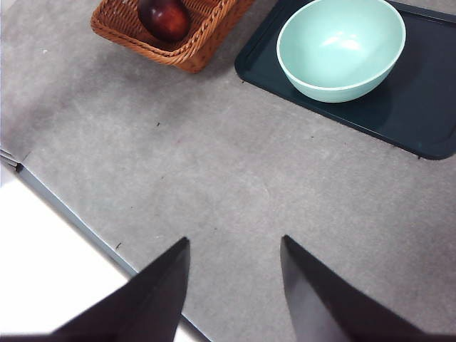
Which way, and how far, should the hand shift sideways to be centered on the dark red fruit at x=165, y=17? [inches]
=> 3.4 left
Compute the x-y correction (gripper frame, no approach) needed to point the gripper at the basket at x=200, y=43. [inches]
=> 1.5 left, 2.9 up
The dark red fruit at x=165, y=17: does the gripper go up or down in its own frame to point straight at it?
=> up
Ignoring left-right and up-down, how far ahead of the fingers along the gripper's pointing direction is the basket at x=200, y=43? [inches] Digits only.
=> 11.5
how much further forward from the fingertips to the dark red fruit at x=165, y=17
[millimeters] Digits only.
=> 352
